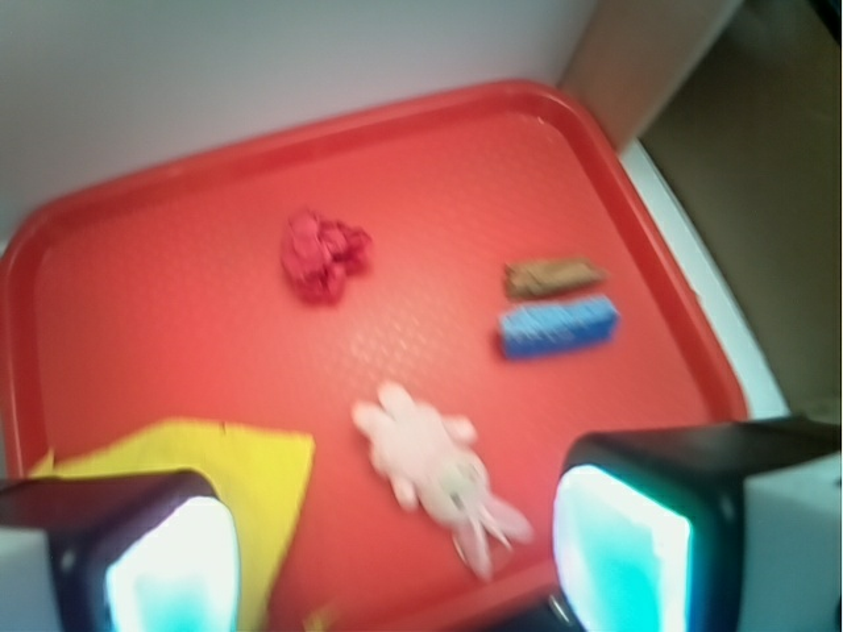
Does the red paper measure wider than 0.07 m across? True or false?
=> False
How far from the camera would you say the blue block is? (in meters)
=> 0.27 m
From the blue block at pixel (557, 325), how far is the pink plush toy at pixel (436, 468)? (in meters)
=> 0.11 m
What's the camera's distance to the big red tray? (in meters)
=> 0.28 m
